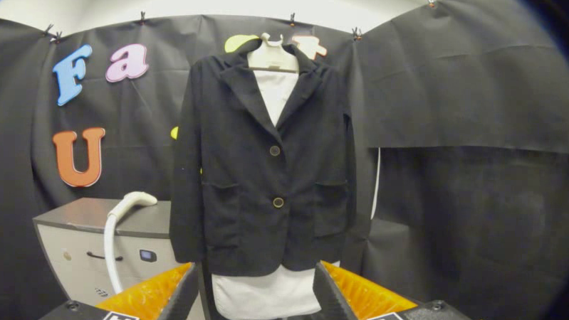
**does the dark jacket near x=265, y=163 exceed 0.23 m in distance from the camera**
yes

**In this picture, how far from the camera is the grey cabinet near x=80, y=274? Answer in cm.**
36.5 cm

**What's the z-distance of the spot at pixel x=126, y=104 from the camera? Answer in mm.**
800 mm

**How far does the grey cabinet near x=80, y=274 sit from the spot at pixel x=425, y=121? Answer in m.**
1.301 m

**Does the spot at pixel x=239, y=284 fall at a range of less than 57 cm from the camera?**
yes

